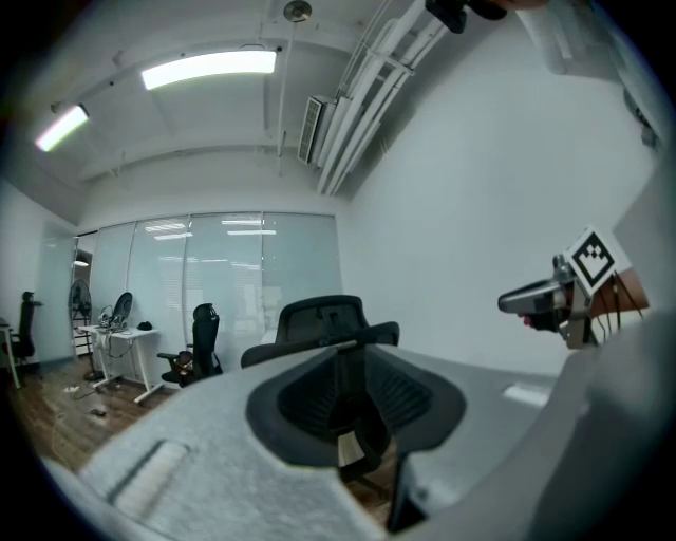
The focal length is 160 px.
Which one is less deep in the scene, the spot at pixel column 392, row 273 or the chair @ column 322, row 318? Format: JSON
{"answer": "chair @ column 322, row 318"}
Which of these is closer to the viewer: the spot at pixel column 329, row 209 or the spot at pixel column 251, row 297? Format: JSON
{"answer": "spot at pixel column 251, row 297"}
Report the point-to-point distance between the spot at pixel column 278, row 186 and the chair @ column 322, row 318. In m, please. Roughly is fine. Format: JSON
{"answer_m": 2.3}
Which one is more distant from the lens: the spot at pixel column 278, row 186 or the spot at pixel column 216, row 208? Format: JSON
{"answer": "spot at pixel column 278, row 186"}
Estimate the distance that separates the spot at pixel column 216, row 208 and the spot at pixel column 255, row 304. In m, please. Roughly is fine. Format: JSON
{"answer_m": 1.4}
